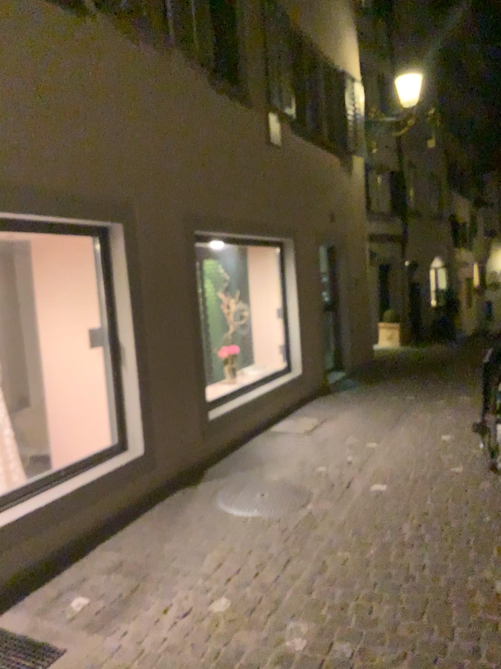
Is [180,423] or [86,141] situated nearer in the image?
[86,141]

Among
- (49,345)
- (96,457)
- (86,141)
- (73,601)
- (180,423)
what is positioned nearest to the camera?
(73,601)

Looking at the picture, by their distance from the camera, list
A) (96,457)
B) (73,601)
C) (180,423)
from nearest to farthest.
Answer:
(73,601)
(96,457)
(180,423)

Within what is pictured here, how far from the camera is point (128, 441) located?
13.7ft

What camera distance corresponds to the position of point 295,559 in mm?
3119

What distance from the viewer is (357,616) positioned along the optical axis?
2.54 m

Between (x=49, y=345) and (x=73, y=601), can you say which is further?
(x=49, y=345)

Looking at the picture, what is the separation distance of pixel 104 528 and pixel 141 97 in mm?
3169

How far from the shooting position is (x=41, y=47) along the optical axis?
339 cm

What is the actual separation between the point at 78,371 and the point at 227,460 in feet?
4.96

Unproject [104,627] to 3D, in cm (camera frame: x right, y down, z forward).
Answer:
(-68, 141, 265)

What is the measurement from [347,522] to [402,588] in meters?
0.78

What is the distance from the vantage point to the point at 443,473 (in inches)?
163

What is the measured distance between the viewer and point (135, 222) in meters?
4.23

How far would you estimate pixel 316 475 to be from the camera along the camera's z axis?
4387 mm

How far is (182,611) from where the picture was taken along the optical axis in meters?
2.71

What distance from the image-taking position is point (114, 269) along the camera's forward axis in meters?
4.12

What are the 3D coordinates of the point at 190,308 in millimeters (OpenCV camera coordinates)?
(-512, -163, 4871)

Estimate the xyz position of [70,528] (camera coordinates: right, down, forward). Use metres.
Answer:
(-1.11, 1.25, 3.49)

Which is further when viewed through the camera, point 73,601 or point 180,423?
point 180,423

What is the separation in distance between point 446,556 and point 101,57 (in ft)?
12.6

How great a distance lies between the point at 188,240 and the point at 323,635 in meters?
3.35

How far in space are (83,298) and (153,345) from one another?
0.66 m
